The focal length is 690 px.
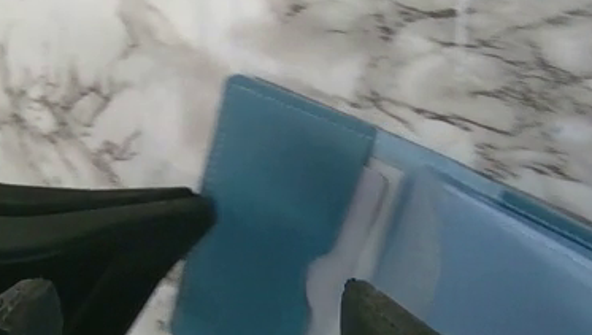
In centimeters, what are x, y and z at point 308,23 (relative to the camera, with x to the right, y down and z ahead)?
(0.3, -4.5, 22.2)

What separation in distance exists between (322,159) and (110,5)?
0.128m

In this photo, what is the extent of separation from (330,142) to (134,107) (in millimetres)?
103

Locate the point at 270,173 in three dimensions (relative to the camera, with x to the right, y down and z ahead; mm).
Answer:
(-9, 2, 227)

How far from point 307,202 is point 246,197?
2.4cm

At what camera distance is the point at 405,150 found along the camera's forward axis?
20.3 cm

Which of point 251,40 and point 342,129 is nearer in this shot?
point 342,129

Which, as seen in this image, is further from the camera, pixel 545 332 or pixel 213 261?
pixel 213 261

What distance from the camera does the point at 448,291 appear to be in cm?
19.1

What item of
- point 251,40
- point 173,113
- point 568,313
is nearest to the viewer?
point 568,313

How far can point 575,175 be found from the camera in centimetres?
17.4

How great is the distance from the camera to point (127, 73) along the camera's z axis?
0.283 metres

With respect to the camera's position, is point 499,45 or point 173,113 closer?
point 499,45

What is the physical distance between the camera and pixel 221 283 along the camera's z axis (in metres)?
0.245

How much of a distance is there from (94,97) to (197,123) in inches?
2.65

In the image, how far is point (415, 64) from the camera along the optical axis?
0.199 meters

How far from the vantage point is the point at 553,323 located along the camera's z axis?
172 mm

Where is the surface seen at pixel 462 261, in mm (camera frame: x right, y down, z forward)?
(44, 25, 188)

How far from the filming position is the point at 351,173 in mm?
212

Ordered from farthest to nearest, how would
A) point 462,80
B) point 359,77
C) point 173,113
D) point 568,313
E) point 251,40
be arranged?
point 173,113 > point 251,40 > point 359,77 > point 462,80 > point 568,313

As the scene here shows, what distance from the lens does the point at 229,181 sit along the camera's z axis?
238mm

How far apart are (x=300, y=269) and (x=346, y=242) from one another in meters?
0.020

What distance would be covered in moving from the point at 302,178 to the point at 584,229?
84mm
